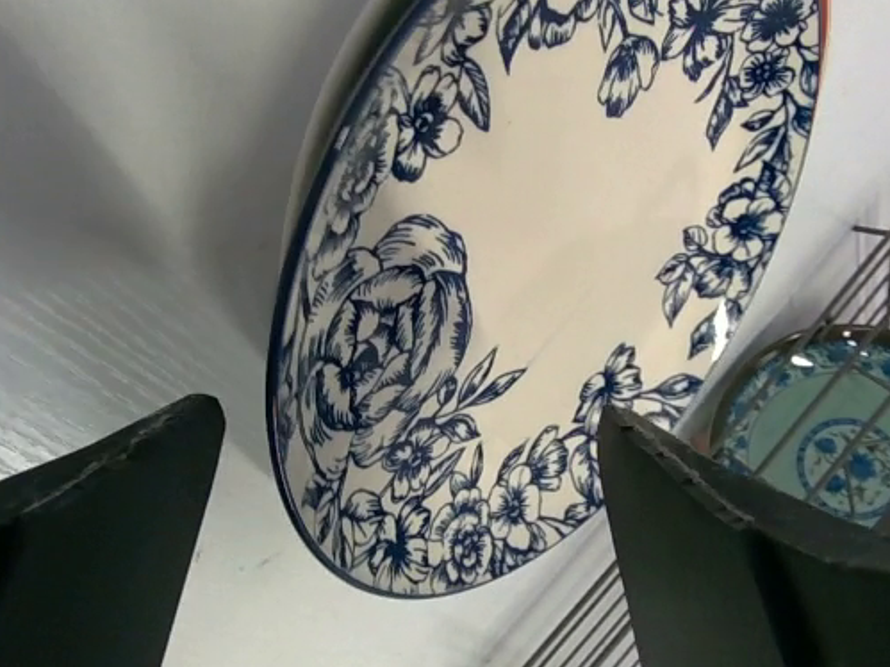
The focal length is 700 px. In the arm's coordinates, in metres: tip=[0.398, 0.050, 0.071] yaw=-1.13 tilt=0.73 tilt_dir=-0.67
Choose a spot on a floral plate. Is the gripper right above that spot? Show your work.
Floral plate: pixel (546, 207)
Going straight down, the gripper lands at: (331, 353)
Gap right in the image ≈ 0.085 m
Gap up in the image ≈ 0.011 m
Image right, in the arm's axes = (cos(yaw), sin(yaw)) = (cos(-1.13), sin(-1.13)) = (0.427, -0.904)
Image up, in the arm's axes = (-sin(yaw), cos(yaw)) = (0.904, 0.427)
Move = gap right × image right + gap up × image up = 0.085 × (0.427, -0.904) + 0.011 × (0.904, 0.427) = (0.046, -0.072) m
Goal = tip + move = (0.398, 0.050) + (0.046, -0.072) = (0.444, -0.022) m
Distance to move = √(0.046² + (-0.072)²) = 0.085 m
Lined up (within 0.02 m)? 0.085 ≥ 0.02, so no
